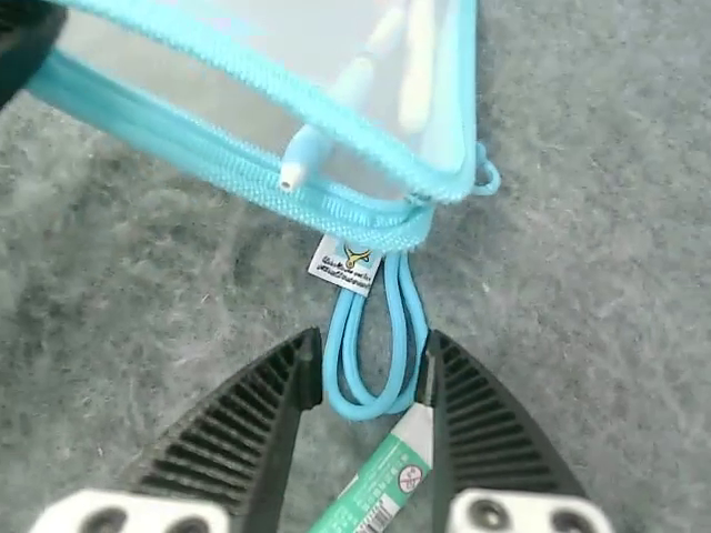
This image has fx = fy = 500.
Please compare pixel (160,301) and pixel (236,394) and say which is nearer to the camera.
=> Pixel (236,394).
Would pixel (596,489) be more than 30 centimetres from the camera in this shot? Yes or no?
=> No.
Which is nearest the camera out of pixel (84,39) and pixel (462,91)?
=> Pixel (462,91).
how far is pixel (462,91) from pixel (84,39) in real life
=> 17.0 centimetres.
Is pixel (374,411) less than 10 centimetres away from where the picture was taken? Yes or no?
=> No.
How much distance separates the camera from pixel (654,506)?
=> 20.0 centimetres.
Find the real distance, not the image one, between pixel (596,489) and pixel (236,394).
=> 16.6 centimetres.
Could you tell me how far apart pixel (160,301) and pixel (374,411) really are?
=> 9.3 centimetres.
